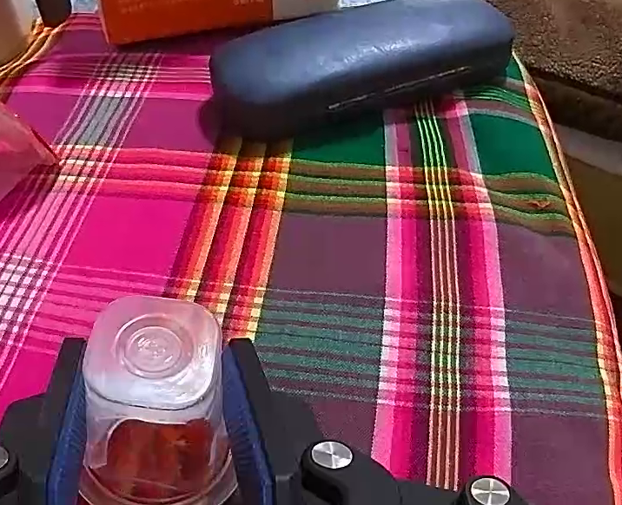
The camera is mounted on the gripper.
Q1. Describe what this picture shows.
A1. A gripper has a small clear plastic container with something reddish inside between its jaws, over a colourful plaid cloth with a dark case lying on it.

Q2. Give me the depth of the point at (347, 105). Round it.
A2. 21 centimetres

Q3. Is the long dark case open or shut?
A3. Shut

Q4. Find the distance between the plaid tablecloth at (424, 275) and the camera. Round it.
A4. 17 centimetres

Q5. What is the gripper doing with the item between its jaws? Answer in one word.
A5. Holding

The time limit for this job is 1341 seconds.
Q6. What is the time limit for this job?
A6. The time limit is 1341 seconds.

